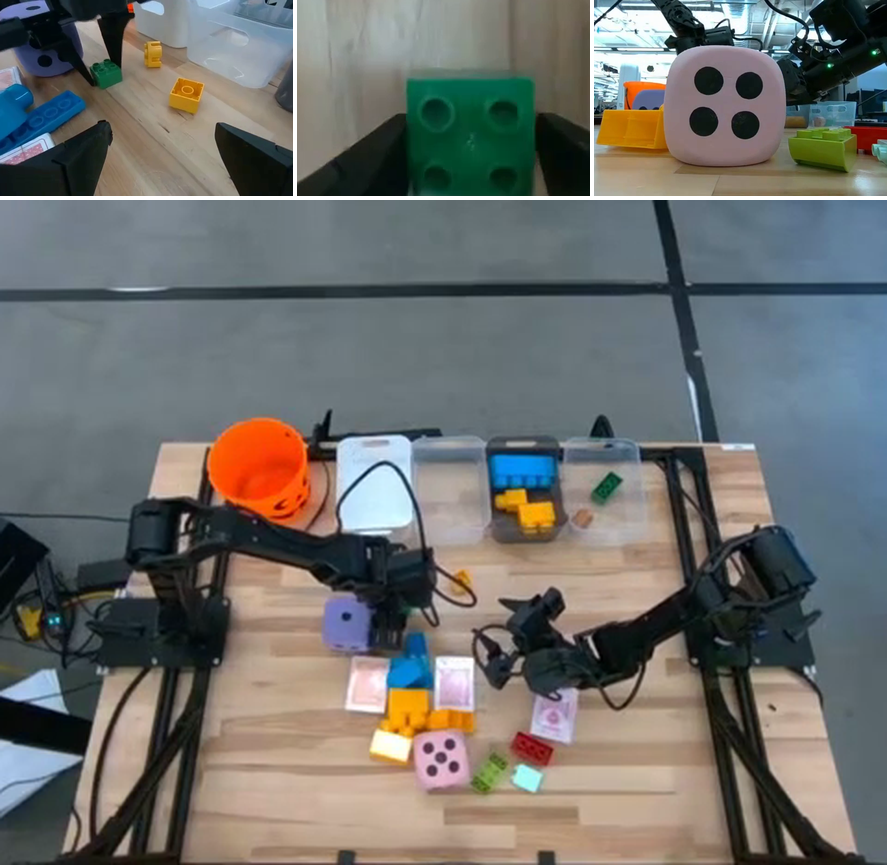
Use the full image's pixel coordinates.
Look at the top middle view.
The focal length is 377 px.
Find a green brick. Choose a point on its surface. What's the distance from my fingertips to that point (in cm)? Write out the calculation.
Where the fingertips would meet: at (480, 131), depth ≈ 11.0 cm
Green brick: at (470, 138), depth ≈ 9.1 cm
Forward = object depth - fingertip depth = 9.1 - 11.0 = -1.9 cm
Right of the fingertips ≈ -0.4 cm
Down from the fingertips ≈ -0.1 cm
Total distance = √(forward² + right² + down²) = √((-1.9)² + (-0.4)² + (-0.1)²) = 1.9 cm
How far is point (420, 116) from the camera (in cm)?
9.1
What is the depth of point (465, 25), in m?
0.11
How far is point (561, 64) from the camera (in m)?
0.11
